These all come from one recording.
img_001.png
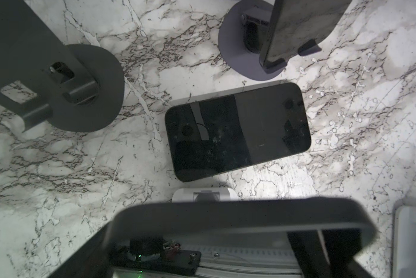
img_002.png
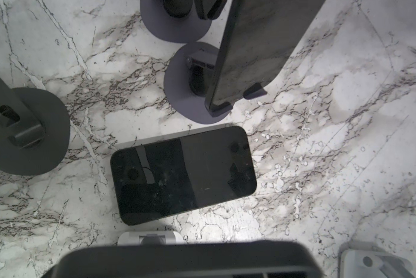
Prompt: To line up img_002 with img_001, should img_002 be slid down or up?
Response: Up

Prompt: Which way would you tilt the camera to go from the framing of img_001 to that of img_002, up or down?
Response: Up

